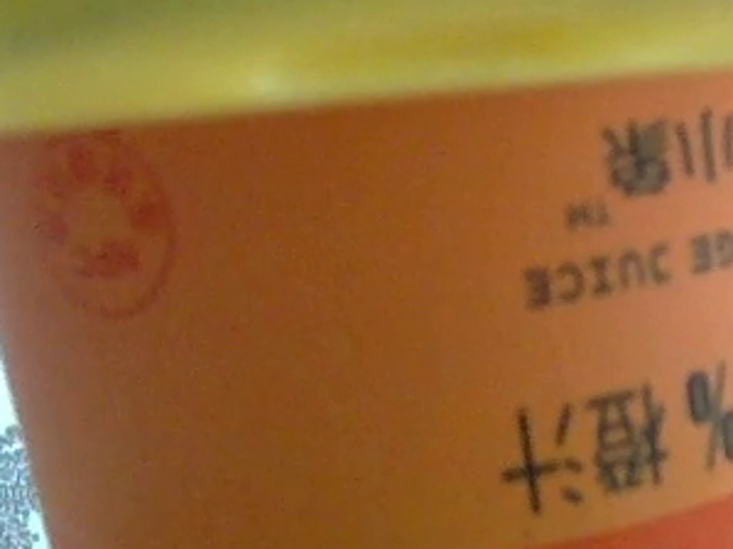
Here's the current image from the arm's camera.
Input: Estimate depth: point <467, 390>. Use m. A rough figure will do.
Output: 0.04 m
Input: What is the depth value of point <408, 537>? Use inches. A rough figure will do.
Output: 2 in
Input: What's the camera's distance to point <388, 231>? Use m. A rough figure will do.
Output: 0.04 m
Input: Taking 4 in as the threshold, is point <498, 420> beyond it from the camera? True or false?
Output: False
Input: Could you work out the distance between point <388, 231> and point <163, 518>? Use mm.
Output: 20 mm
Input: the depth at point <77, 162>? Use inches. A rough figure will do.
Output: 2 in
